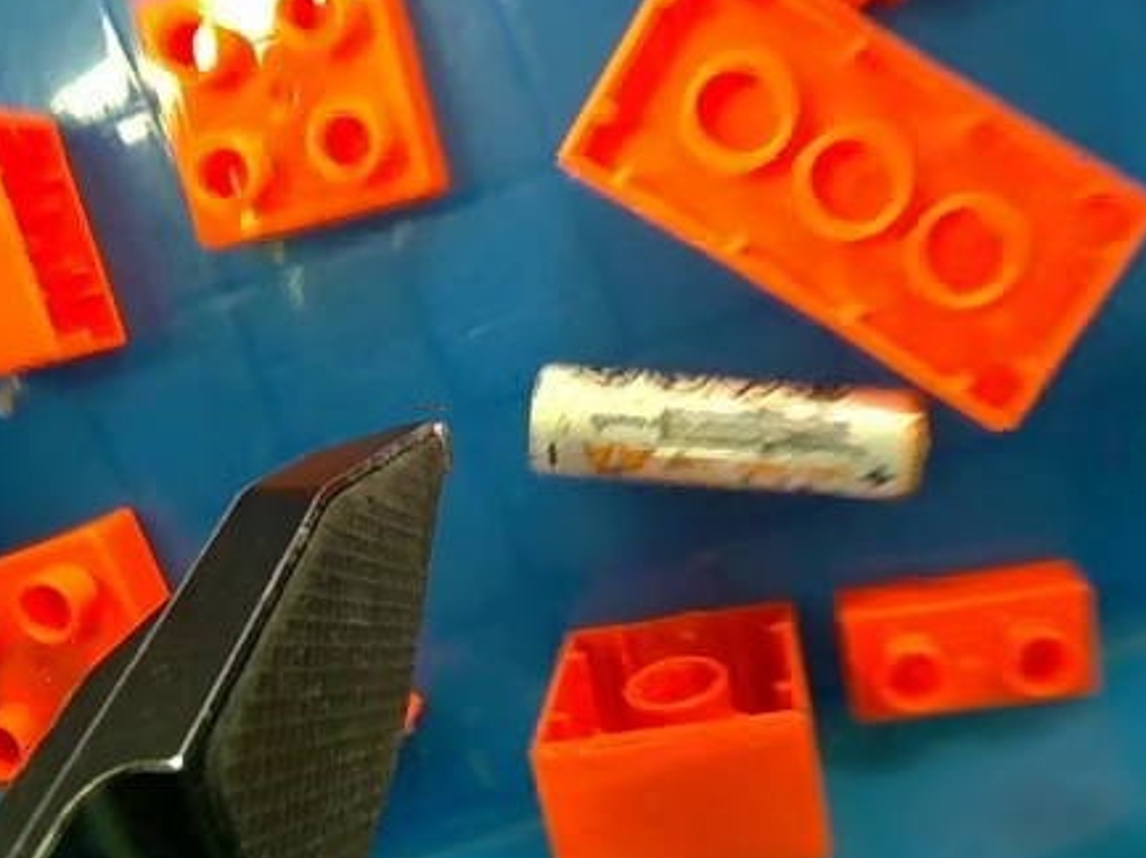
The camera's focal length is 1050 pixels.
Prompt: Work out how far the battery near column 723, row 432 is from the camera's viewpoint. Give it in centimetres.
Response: 12.6 centimetres

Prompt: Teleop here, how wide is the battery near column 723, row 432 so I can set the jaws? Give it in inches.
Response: 0.5 inches

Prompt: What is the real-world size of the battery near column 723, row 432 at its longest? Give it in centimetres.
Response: 4.8 centimetres

